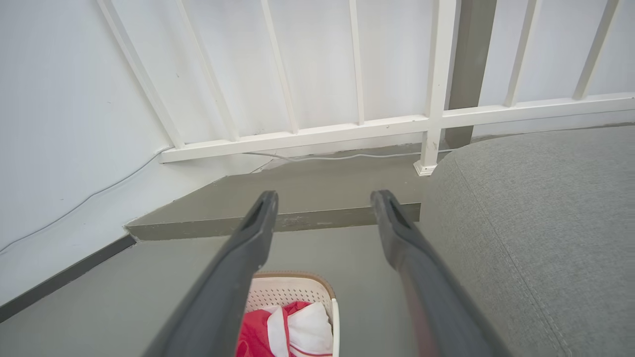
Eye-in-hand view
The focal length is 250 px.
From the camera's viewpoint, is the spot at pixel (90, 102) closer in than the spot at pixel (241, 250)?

no

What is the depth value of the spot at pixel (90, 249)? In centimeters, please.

74.2

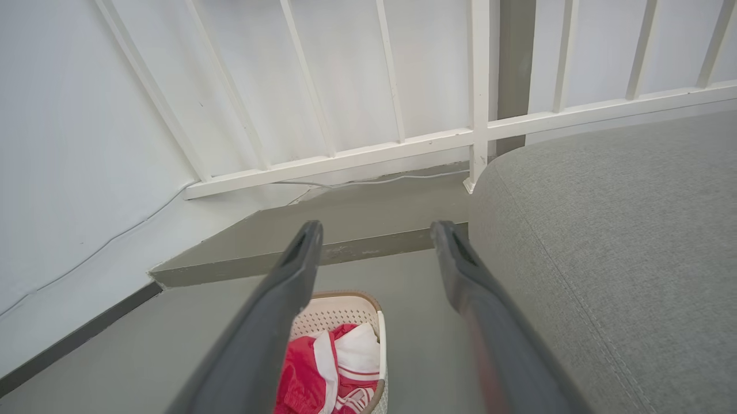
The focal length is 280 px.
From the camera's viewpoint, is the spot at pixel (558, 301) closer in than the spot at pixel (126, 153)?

yes

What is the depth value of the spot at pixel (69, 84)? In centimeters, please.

59.1

